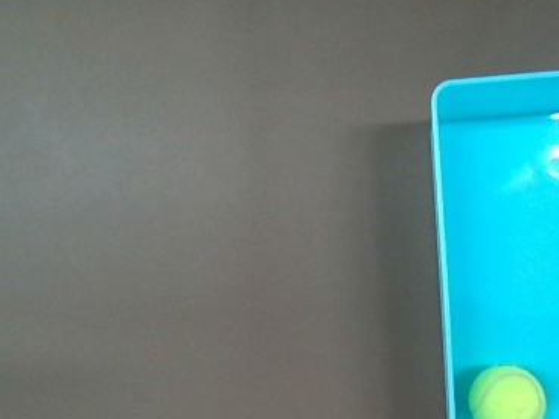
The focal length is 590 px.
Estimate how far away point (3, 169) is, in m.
0.555
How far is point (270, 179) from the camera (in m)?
0.545
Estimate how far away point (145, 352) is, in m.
0.564
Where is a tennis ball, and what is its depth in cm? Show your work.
Position in the image: (507, 399)
Edge pixels: (469, 403), (544, 403)
Apparent size = 544 - 469 = 75 px
Real size ≈ 6.2 cm
Depth = focal length · real size / apparent size = 590 · 6.2 / 75 = 48.8 cm
